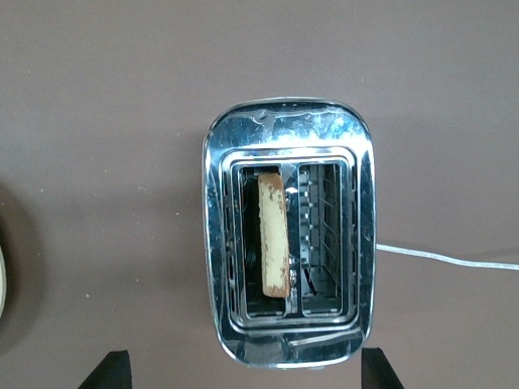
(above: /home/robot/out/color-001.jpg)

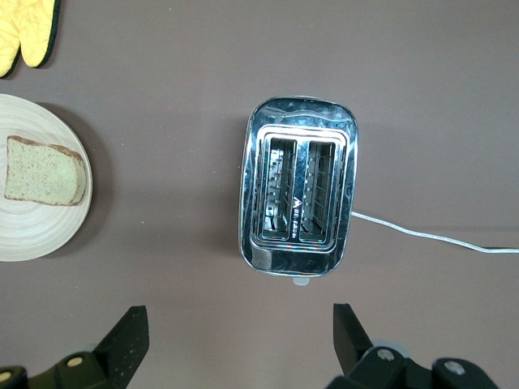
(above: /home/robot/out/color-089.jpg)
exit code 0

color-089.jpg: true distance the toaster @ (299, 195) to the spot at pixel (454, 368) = 337 mm.
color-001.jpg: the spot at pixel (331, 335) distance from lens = 355 mm.
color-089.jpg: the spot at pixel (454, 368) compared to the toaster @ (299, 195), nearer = The spot at pixel (454, 368).
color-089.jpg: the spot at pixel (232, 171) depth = 604 mm.
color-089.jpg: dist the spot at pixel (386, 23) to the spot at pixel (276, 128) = 346 mm.
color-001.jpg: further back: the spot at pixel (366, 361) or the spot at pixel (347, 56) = The spot at pixel (347, 56).
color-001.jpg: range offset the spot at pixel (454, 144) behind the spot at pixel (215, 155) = 173 mm.
